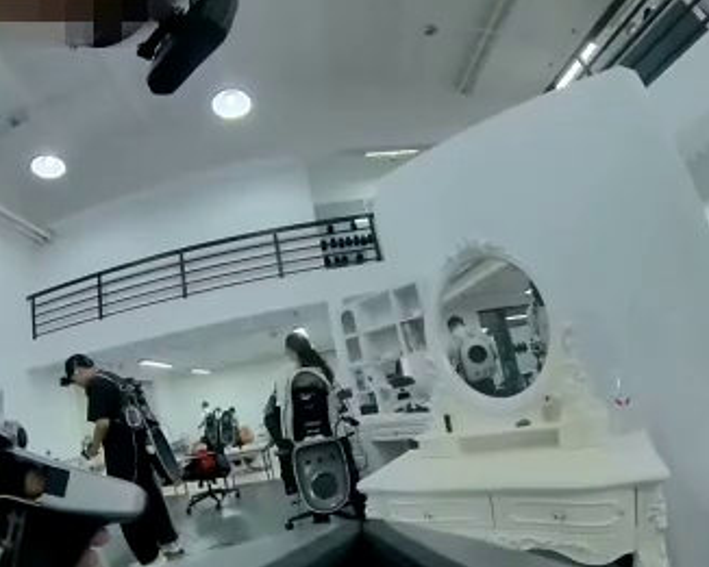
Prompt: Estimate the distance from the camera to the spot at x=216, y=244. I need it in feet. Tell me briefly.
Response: Somewhere near 16.0 feet.

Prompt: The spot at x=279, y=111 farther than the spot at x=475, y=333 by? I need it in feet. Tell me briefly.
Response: The gap is 12.3 feet.

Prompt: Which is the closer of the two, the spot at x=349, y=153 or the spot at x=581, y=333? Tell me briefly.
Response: The nearer one is the spot at x=581, y=333.

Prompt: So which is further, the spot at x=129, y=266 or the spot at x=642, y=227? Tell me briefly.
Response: Looks like the spot at x=129, y=266.

